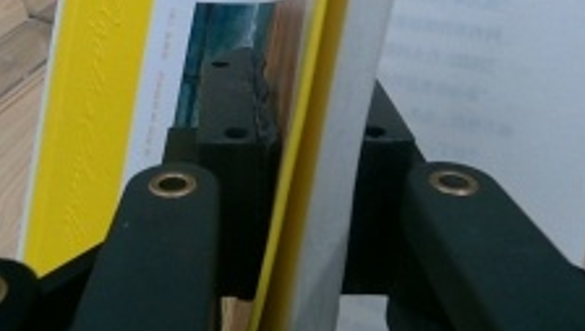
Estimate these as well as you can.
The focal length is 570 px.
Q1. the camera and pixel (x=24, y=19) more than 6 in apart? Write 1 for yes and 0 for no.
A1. 1

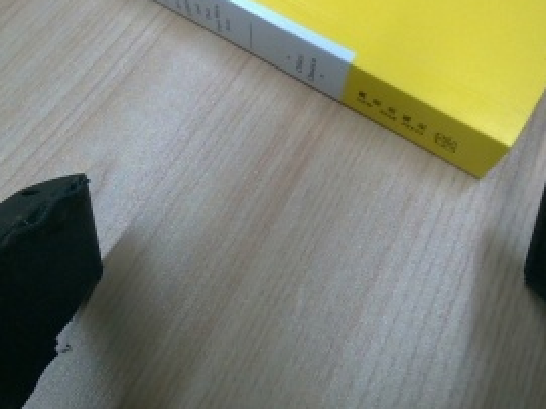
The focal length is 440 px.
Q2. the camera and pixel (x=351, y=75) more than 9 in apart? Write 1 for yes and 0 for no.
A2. 0

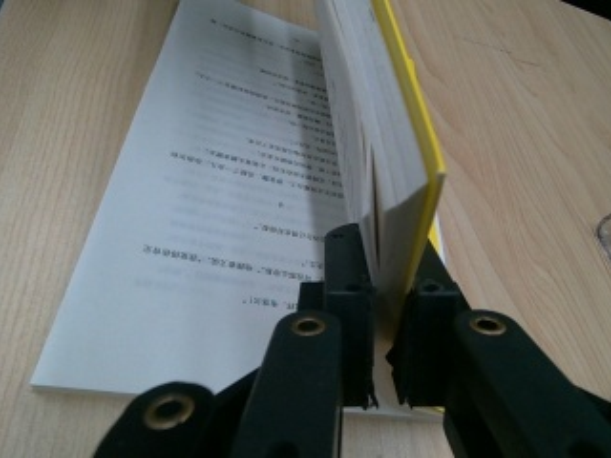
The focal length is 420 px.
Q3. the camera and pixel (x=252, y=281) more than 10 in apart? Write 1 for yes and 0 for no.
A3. 0

